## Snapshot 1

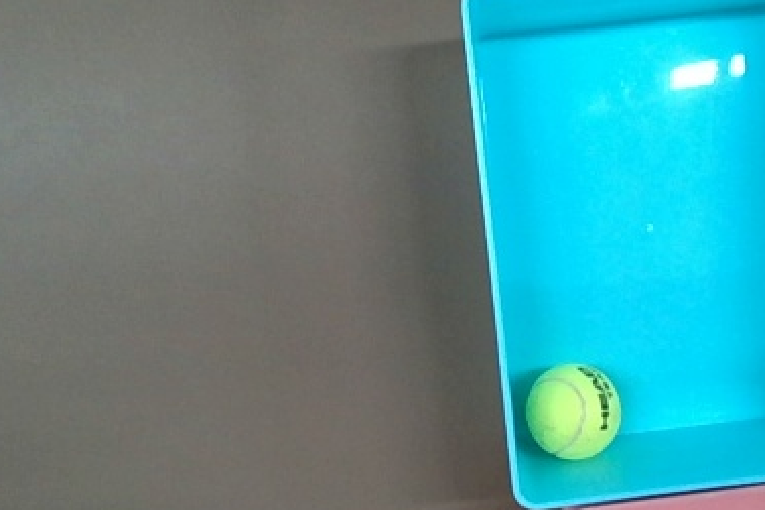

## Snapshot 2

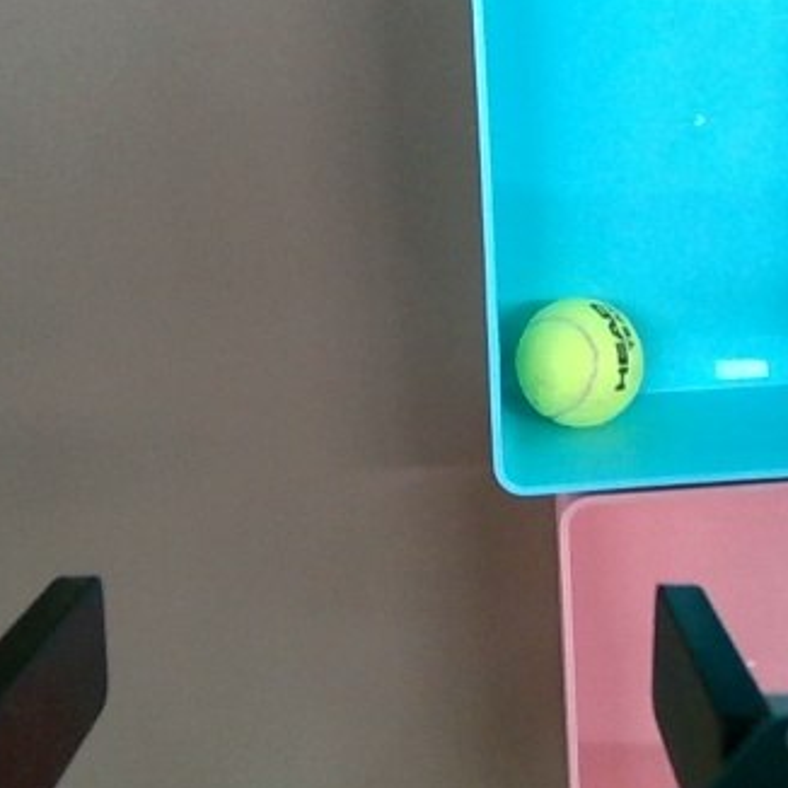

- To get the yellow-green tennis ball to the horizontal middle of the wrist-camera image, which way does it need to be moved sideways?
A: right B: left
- B
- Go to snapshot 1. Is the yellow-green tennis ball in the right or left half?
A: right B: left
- A
